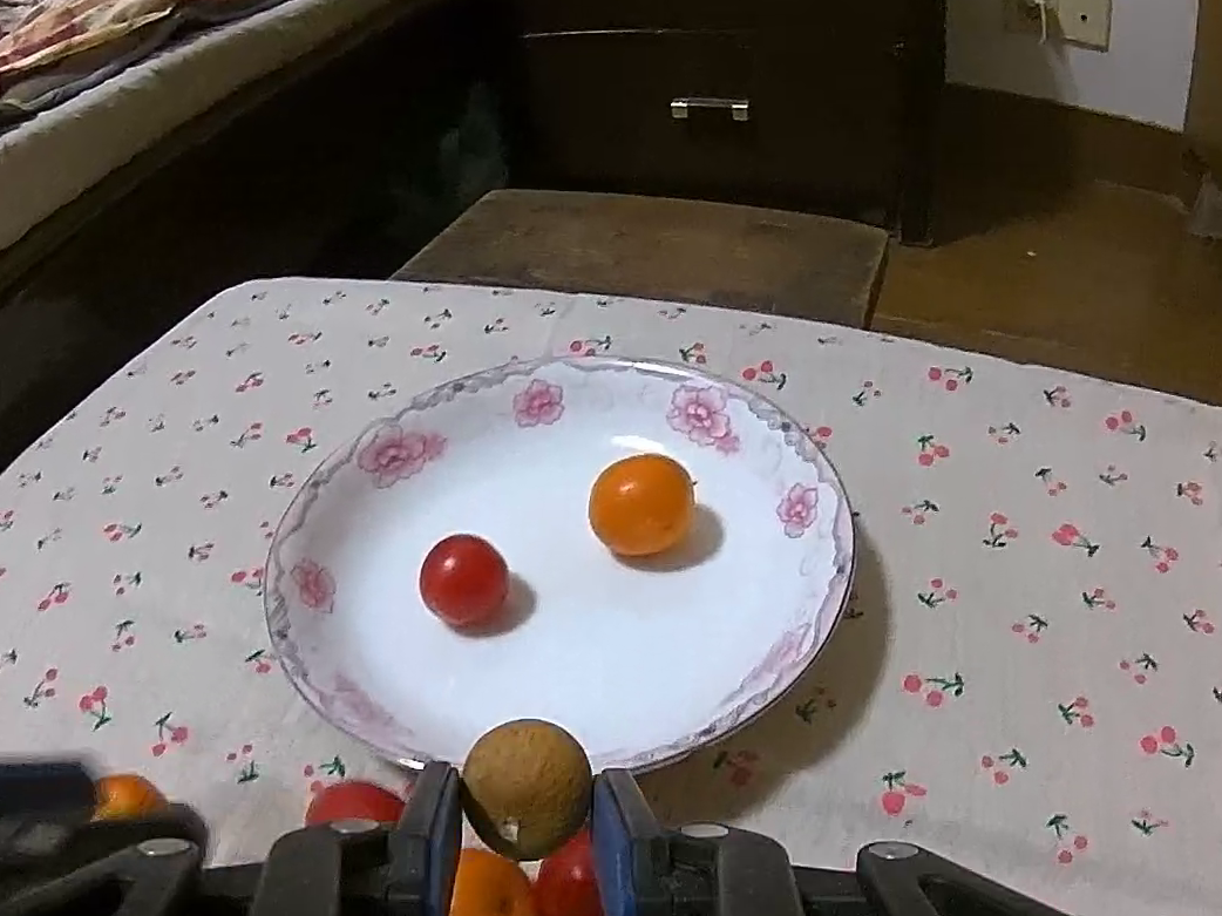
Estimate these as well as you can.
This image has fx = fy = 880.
estimated 3D distance, the small orange seen at (639, 496) to the dark drawer chest seen at (718, 20) ... 86.1cm.
estimated 3D distance, the flowered plate seen at (652, 656) to the tomato seen at (463, 576) ... 6.4cm.
camera-nearest of the dark drawer chest seen at (718, 20) and the small orange seen at (639, 496) ... The small orange.
gripper opening for the tomato seen at (463, 576) ... 2.9cm.
